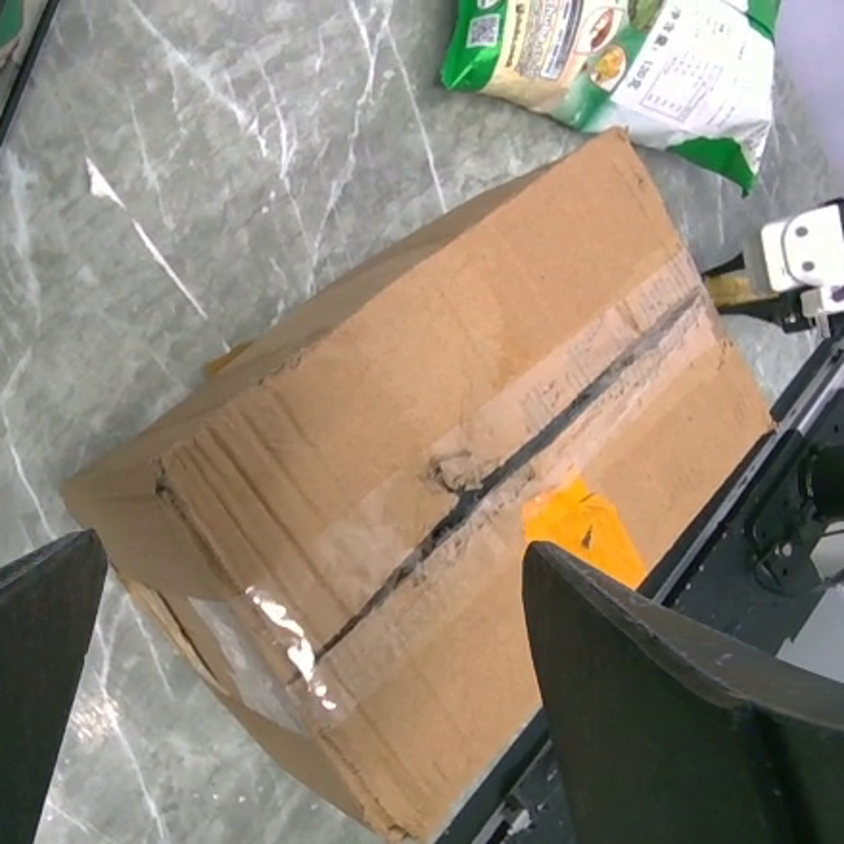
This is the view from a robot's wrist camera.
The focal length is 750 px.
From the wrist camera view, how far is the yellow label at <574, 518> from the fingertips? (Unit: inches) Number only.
6.4
